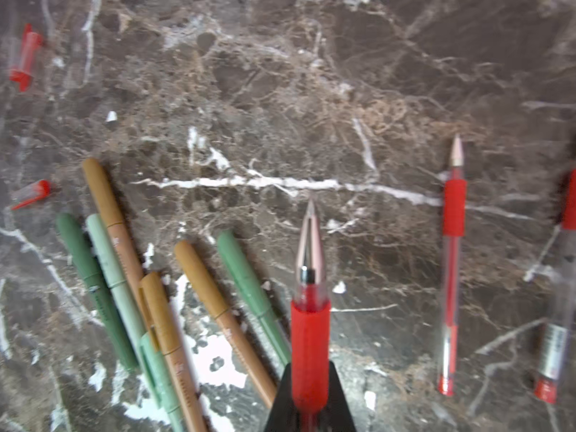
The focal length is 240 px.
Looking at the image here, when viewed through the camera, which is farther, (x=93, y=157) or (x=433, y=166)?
(x=93, y=157)

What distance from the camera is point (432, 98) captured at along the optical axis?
0.14 meters

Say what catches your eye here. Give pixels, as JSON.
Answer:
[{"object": "uncapped red pen", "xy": [311, 284]}]

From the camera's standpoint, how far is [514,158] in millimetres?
125

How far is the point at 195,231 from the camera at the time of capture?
7.62 inches

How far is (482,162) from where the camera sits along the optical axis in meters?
0.13

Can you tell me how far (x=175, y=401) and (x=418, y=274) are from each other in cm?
19.6

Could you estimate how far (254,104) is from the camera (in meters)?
0.18

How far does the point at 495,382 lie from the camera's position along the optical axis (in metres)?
0.13

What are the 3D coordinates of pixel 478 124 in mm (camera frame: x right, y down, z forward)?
(110, -49, 131)

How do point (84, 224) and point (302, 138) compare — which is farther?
point (84, 224)

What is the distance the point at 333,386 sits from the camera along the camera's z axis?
72 mm

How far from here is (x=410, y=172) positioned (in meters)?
0.14

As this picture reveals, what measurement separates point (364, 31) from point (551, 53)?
102 millimetres

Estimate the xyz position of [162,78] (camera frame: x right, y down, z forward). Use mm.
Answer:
(-100, -103, 203)

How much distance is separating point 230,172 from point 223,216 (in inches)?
1.21

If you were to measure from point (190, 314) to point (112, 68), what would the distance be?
205 millimetres
